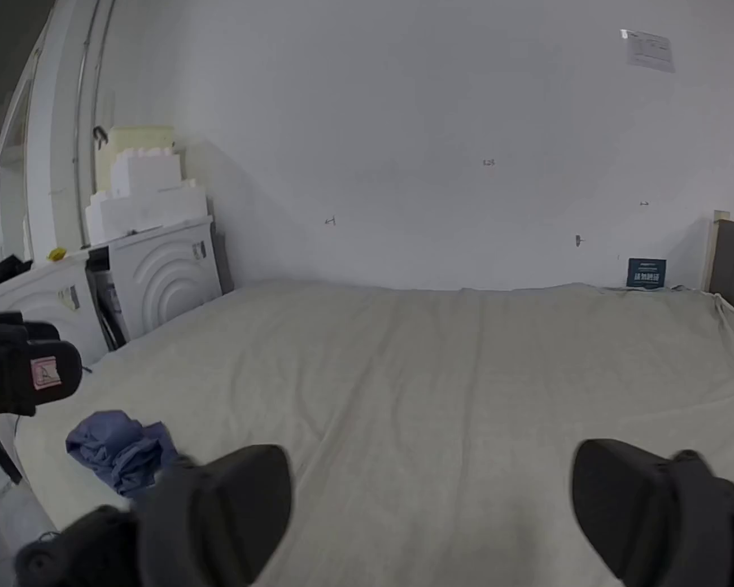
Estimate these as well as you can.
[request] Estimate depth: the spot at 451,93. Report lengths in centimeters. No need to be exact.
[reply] 101
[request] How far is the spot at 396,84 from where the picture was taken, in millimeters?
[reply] 1064
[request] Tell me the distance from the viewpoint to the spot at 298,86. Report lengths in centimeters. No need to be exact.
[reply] 120
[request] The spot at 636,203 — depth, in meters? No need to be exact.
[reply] 0.86
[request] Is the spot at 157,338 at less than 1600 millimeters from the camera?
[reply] Yes
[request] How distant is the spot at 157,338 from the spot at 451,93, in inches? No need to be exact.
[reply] 52
